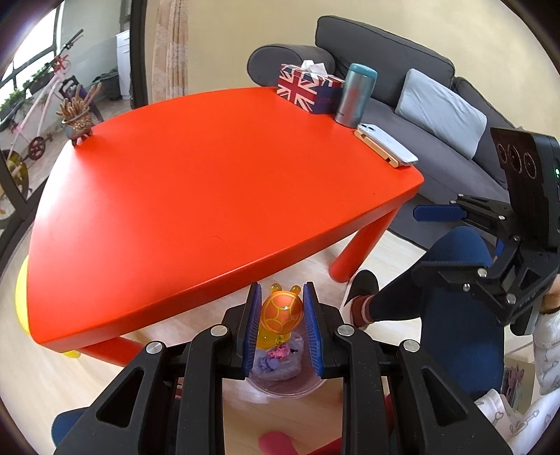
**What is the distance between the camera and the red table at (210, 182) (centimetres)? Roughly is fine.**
26cm

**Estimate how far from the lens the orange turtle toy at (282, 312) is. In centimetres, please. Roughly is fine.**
12cm

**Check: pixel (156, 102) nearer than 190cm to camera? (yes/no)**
yes

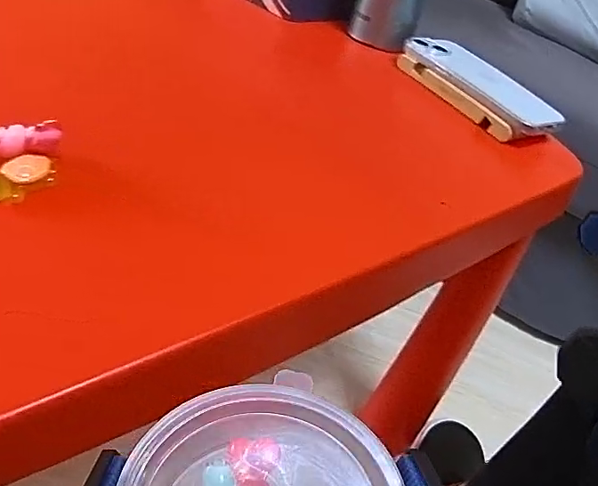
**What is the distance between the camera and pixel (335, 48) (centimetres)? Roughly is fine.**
48cm

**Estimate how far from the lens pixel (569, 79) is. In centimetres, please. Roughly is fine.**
75cm

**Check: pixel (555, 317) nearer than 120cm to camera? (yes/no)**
yes

